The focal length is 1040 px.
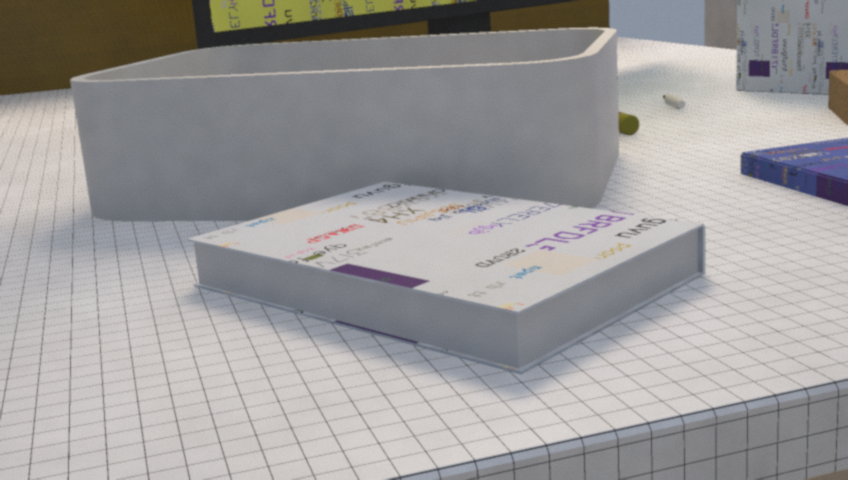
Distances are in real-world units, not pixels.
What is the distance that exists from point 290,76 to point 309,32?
11.09 inches

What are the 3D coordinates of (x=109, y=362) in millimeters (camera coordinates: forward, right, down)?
(356, -108, 42)

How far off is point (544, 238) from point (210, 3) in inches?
16.22

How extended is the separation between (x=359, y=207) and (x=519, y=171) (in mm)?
84

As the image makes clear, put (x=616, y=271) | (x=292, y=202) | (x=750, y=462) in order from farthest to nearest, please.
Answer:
(x=292, y=202)
(x=616, y=271)
(x=750, y=462)

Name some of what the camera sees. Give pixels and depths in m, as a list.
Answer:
- book (455,268): 0.364 m

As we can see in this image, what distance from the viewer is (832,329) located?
34.0cm

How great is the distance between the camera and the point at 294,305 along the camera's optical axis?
39.4cm

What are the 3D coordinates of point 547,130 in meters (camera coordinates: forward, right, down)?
(0.491, 0.058, -0.052)

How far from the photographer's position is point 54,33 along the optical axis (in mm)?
1229

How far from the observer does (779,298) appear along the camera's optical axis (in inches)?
14.62

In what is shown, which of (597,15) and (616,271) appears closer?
(616,271)

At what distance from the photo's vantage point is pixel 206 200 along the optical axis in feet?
1.779

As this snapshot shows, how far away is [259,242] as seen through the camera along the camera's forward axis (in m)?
0.416

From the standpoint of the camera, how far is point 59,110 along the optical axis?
104.9cm

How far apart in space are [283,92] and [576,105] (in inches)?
5.66

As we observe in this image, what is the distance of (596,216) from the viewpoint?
0.419 meters

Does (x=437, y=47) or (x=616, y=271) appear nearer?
(x=616, y=271)
